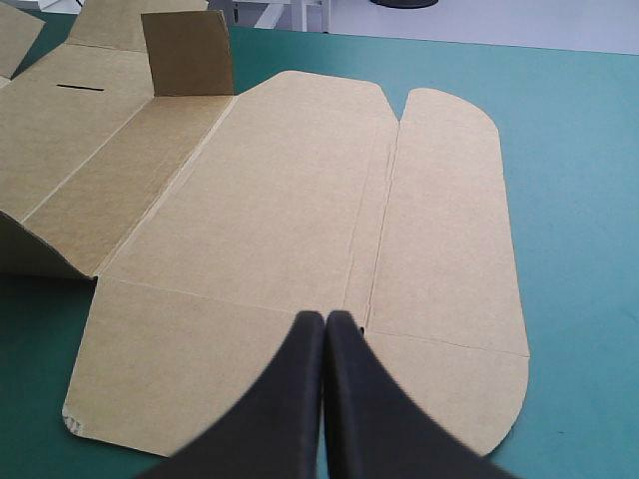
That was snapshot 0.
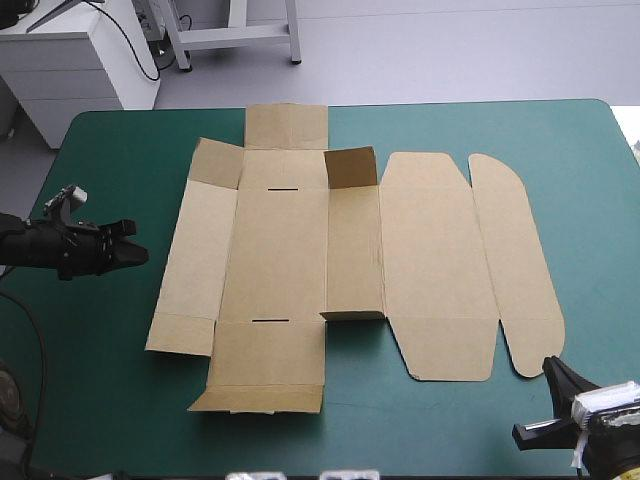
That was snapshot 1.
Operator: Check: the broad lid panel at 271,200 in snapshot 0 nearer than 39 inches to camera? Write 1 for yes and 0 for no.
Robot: 1
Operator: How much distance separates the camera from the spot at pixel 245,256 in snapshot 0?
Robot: 14.3 inches.
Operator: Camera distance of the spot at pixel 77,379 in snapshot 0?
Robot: 11.2 inches.
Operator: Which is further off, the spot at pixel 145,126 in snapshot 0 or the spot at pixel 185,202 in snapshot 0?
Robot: The spot at pixel 145,126 in snapshot 0.
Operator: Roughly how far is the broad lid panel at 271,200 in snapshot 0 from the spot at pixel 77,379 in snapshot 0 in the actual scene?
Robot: 7.8 inches.
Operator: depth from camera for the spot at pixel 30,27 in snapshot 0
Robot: 23.6 inches.
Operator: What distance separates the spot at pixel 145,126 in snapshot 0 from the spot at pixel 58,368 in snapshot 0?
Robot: 11.3 inches.
